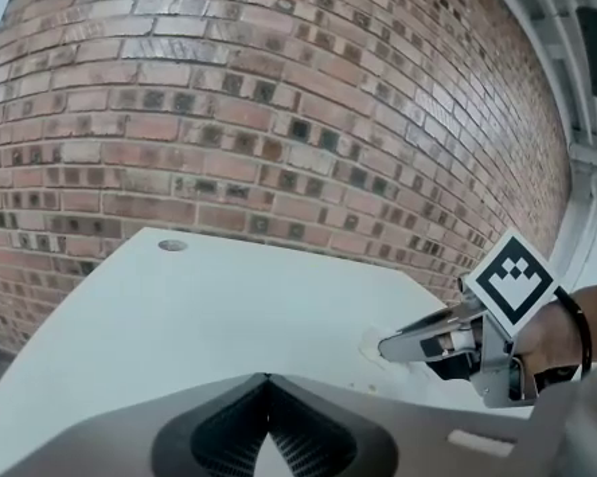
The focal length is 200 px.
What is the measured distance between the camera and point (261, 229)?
507 mm

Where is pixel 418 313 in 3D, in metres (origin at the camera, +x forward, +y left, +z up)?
(0.400, -0.267, -0.153)

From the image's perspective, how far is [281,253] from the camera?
0.48 metres

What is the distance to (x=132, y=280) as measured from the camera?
21.2 cm

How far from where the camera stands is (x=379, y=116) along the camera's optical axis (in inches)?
20.08

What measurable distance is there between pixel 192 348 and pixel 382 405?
16.6 centimetres

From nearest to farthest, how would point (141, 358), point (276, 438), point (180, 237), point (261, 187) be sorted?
point (276, 438)
point (141, 358)
point (180, 237)
point (261, 187)

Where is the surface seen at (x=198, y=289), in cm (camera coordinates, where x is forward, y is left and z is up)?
(24.6, 13.5, -6.7)

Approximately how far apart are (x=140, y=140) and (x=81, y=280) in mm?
418

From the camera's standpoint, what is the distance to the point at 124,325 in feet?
0.47

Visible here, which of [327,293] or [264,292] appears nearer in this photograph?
[264,292]

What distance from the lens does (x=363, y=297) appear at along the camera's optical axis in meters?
0.39

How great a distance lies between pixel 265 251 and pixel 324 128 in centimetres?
32.9

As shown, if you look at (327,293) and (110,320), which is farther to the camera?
(327,293)

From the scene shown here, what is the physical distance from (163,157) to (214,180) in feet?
0.41

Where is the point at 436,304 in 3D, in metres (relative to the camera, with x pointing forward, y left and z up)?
(0.495, -0.382, -0.163)

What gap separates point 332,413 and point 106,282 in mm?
291

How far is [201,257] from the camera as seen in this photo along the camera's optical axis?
34.0cm

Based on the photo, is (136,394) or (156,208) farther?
(156,208)

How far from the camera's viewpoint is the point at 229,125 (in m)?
0.41

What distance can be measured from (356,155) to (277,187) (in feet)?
0.74

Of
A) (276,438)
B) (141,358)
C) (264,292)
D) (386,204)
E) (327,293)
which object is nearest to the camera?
(276,438)

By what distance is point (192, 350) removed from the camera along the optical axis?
6.02 inches
